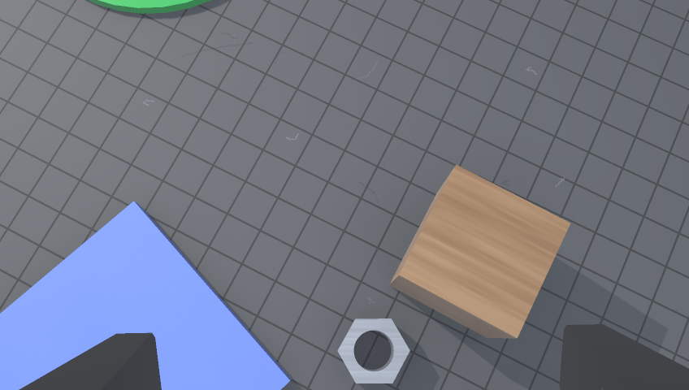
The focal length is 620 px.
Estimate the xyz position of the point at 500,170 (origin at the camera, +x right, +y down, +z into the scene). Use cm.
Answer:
(5.4, -0.9, 21.3)

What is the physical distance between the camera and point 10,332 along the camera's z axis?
0.636ft

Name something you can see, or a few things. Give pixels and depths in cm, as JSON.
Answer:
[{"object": "tile", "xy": [133, 298], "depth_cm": 19.7}, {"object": "nut", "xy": [393, 361], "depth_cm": 18.9}, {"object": "block", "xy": [480, 255], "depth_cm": 17.0}]

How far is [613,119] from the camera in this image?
0.22 m

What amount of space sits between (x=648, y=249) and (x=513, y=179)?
50 mm

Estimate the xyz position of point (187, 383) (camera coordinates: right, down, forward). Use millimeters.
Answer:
(-49, 58, 191)

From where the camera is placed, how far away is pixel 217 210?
209 millimetres

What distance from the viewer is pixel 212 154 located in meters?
0.21

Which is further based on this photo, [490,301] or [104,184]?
[104,184]

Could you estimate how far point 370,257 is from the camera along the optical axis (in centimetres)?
20.6

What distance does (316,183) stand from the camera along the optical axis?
211 mm

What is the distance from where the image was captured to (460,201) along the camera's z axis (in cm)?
17.4

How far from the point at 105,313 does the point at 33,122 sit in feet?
0.24

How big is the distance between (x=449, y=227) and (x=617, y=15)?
0.12 meters

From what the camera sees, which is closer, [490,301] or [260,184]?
[490,301]

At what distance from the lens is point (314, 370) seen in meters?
0.20

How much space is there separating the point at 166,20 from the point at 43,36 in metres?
0.04

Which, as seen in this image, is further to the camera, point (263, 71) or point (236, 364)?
point (263, 71)
